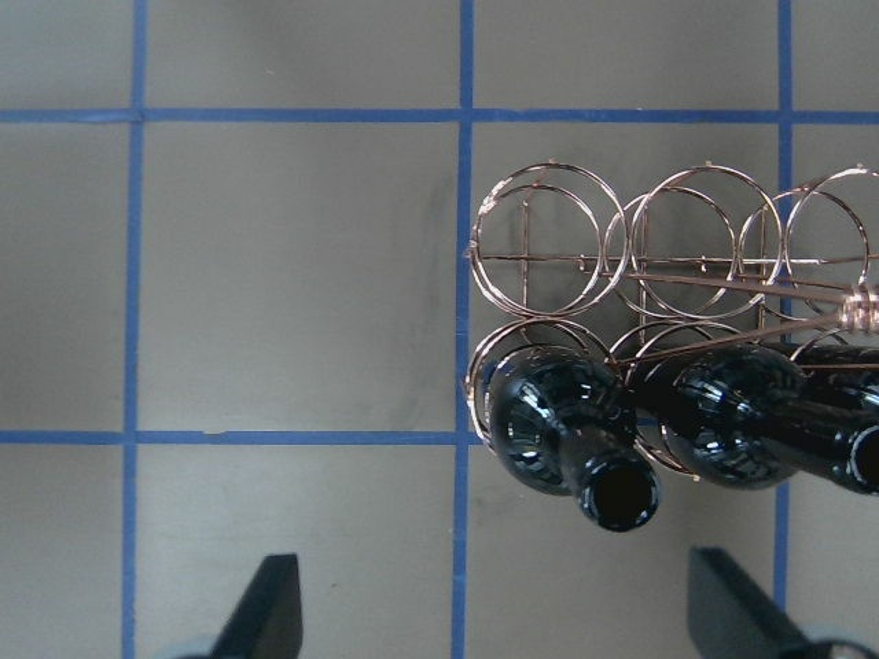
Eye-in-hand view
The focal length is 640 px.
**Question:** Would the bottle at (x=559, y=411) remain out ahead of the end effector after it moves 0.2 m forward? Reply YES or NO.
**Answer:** NO

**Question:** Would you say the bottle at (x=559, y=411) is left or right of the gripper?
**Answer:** Right

